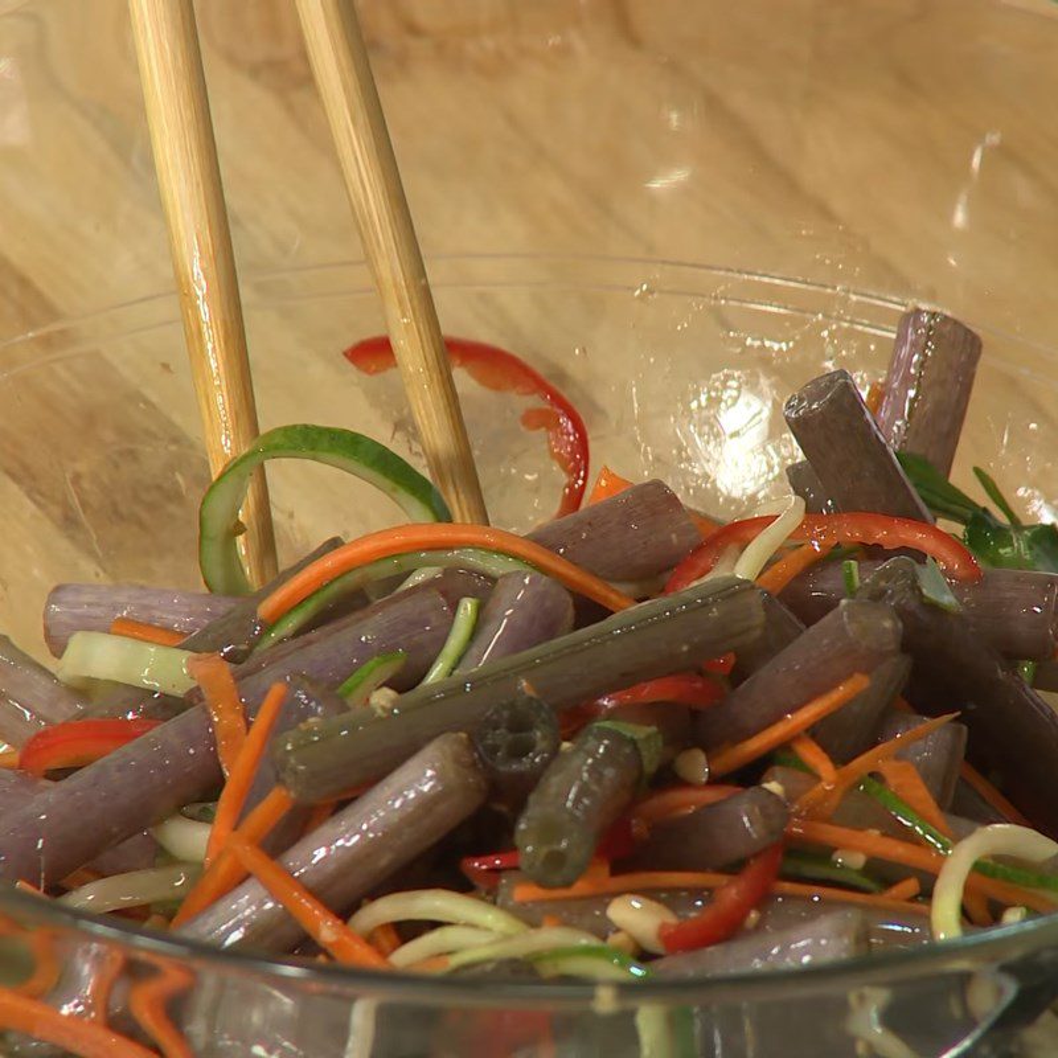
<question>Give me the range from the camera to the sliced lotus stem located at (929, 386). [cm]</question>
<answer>about 38.7 cm</answer>
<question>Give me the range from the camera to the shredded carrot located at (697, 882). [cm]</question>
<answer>about 29.4 cm</answer>
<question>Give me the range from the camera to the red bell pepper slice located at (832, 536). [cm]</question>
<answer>about 34.3 cm</answer>
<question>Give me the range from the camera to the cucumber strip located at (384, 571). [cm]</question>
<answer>about 33.9 cm</answer>
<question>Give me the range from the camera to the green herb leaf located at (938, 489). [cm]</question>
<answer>about 37.7 cm</answer>
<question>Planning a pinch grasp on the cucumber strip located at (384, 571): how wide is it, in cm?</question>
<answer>about 0.6 cm</answer>
